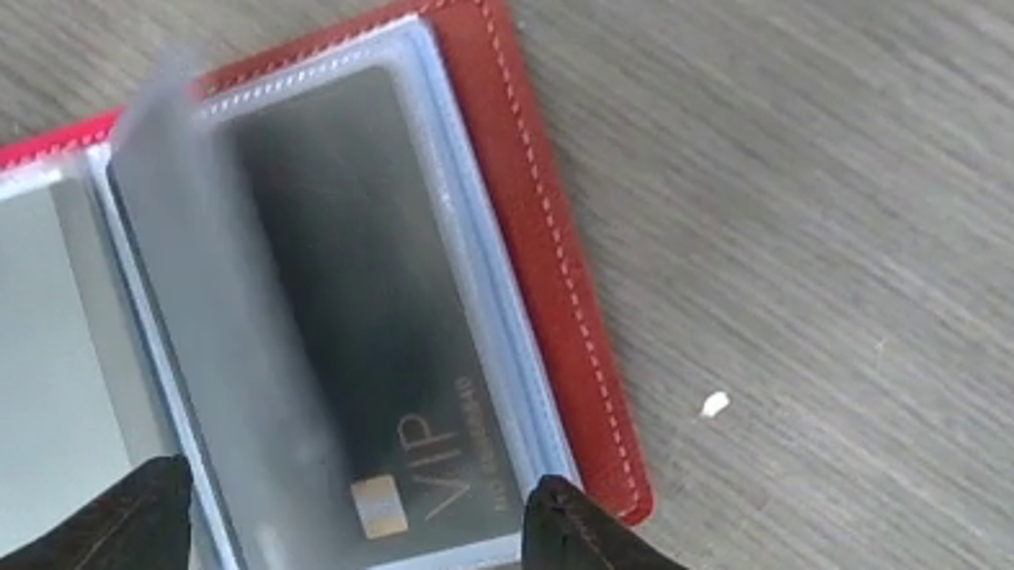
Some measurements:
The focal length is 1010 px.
Q: Would the centre of the photo get closer to the greyish credit card @ 328,153 if the greyish credit card @ 328,153 were nudged slightly leftward?
A: no
Q: Which side of the frame should the arm head for if it wants to touch the greyish credit card @ 328,153: right or left?
A: left
